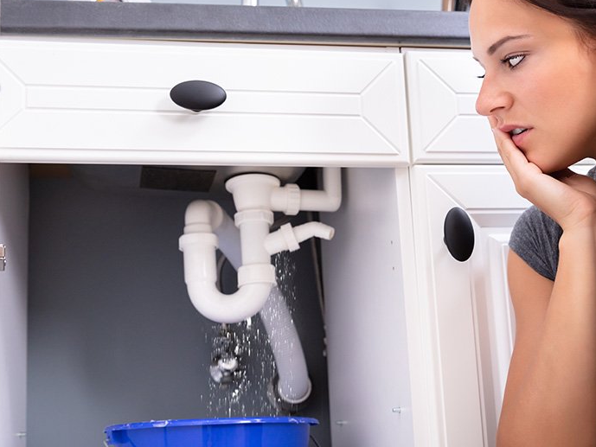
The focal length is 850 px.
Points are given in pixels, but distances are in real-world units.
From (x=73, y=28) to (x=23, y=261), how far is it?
51cm

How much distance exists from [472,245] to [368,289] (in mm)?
233

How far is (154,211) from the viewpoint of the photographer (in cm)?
159

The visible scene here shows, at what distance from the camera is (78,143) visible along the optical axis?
1.05 metres

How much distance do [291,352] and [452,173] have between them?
48 cm

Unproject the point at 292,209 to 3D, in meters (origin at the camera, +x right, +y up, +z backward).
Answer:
(-0.01, 0.02, -1.29)

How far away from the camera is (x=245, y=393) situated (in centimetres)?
152

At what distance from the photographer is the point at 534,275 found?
3.27ft

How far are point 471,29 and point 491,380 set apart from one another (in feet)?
1.42

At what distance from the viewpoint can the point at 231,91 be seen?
3.59 ft

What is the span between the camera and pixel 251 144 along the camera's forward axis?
1.08 m

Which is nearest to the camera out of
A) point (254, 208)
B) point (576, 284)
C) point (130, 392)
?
point (576, 284)

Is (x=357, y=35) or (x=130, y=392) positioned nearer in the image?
(x=357, y=35)

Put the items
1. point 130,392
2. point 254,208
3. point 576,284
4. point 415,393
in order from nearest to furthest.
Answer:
point 576,284
point 415,393
point 254,208
point 130,392

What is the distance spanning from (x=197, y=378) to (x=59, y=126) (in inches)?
25.1

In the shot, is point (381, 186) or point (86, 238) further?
point (86, 238)

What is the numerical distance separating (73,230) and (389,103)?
700 millimetres

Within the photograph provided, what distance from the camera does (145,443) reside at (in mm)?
1110

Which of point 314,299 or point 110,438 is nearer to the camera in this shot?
point 110,438

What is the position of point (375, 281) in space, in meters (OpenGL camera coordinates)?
(0.11, -0.08, -1.23)

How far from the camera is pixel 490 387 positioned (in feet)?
3.46

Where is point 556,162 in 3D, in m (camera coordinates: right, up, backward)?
(0.29, 0.07, -0.95)

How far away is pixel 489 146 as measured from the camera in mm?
1129
